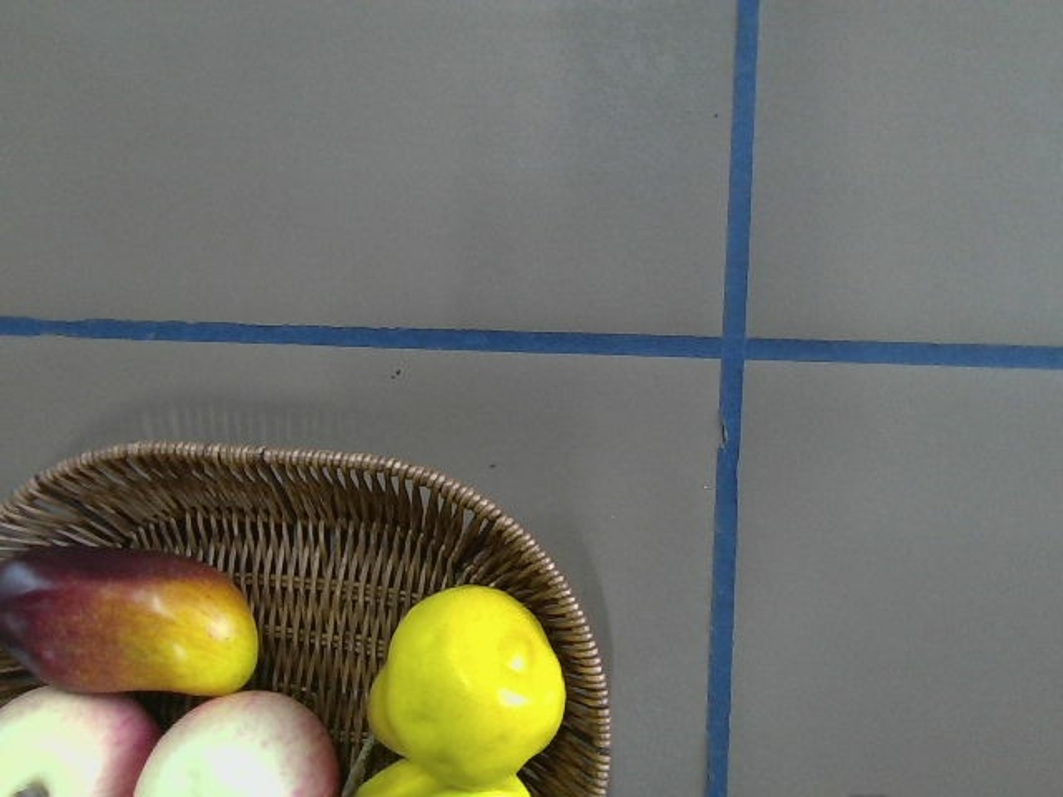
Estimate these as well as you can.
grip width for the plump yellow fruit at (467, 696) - 0.074 m.
